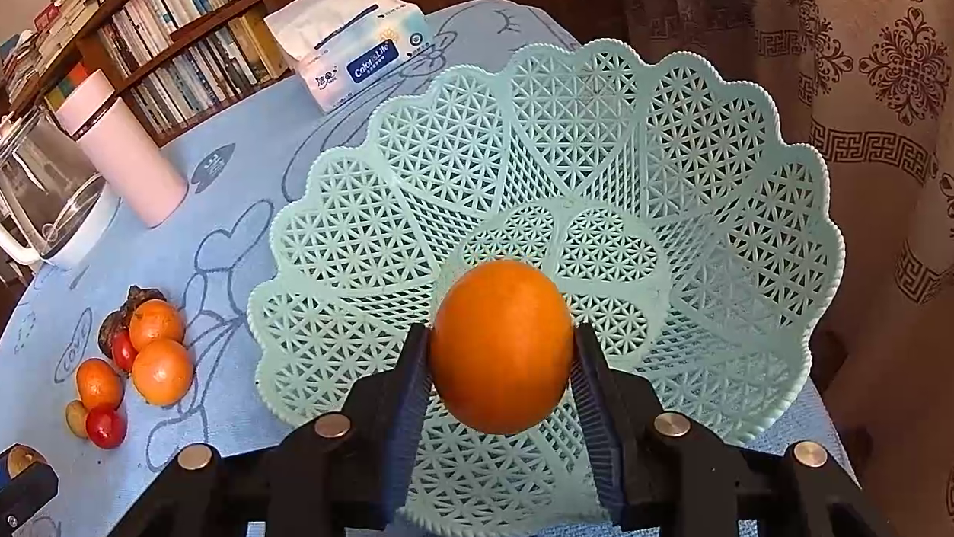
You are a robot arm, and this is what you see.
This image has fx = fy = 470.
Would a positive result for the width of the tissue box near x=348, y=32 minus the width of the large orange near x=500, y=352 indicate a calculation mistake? No.
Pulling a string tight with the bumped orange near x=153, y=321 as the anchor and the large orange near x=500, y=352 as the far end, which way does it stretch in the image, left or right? Right.
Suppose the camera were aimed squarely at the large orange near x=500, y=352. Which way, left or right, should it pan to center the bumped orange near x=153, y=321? Left.
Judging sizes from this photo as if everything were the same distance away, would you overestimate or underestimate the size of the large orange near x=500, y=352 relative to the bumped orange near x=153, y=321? Overestimate.
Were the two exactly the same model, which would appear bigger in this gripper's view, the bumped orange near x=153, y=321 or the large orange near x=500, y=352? The large orange.
